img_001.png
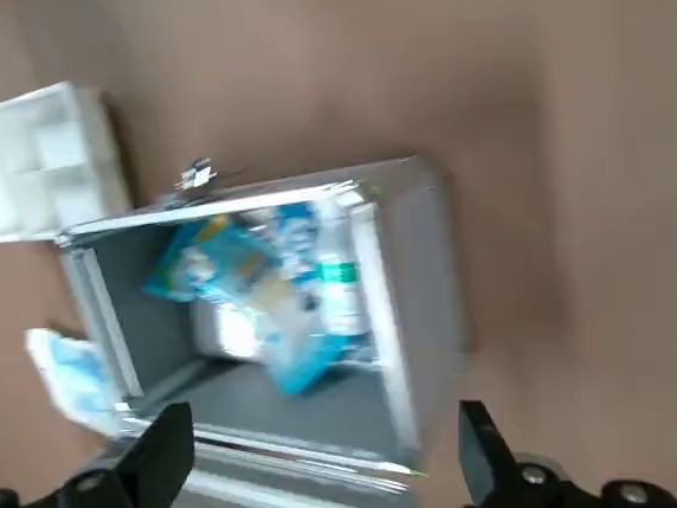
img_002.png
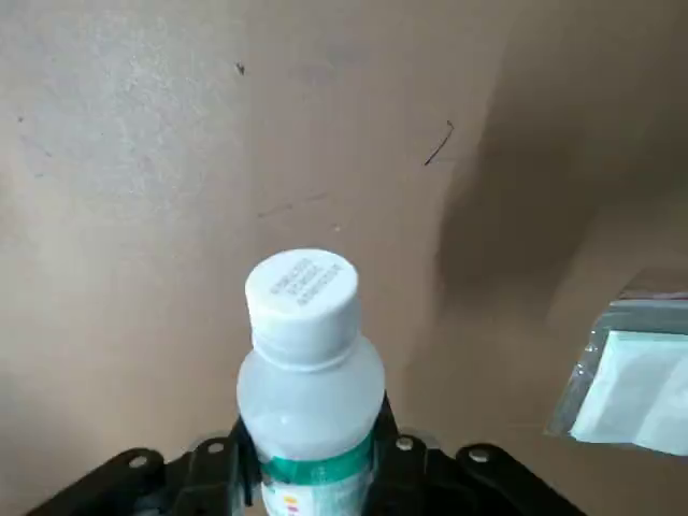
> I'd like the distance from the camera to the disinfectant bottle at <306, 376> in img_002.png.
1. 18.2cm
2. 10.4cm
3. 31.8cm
2
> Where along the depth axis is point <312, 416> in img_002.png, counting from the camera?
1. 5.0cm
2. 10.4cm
2
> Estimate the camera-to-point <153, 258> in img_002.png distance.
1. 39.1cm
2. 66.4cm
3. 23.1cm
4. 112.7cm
3
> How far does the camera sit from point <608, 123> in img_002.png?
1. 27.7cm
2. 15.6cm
2
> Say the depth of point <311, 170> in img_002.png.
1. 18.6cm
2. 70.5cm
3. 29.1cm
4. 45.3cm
1
